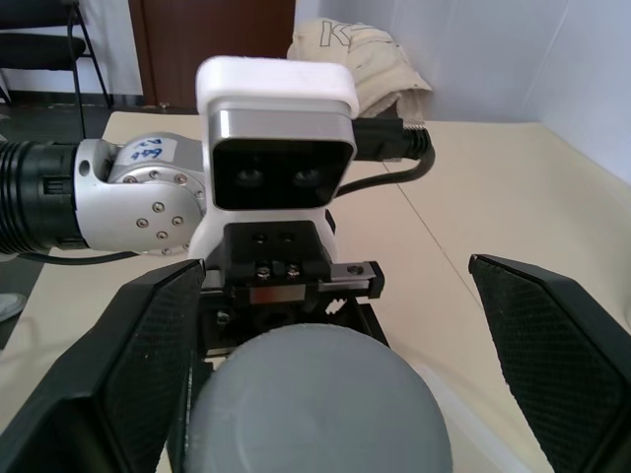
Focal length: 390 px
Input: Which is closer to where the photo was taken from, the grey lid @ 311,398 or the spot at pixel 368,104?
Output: the grey lid @ 311,398
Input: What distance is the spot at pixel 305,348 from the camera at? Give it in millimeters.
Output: 79 mm
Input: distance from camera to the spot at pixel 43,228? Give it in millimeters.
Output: 184 mm
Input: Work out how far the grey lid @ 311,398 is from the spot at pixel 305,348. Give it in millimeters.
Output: 11 mm
